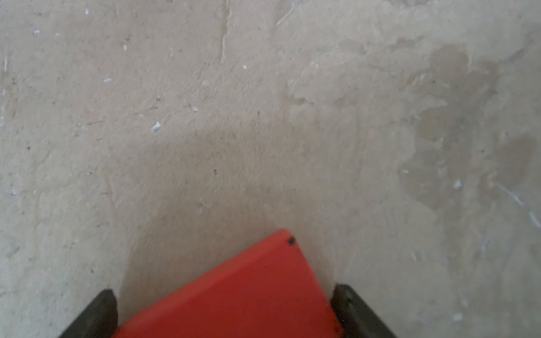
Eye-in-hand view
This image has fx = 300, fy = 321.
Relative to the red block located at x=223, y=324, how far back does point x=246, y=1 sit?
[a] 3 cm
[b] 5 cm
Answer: a
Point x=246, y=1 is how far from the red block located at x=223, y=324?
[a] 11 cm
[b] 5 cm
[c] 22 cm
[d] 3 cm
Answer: a
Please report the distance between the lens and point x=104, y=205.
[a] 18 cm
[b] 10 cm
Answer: b
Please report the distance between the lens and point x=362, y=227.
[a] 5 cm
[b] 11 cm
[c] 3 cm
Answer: b
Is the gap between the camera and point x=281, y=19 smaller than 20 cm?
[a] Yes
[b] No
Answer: a
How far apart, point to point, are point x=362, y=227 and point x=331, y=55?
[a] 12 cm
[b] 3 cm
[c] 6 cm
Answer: c
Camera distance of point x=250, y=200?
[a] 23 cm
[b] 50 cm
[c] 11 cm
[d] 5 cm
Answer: c
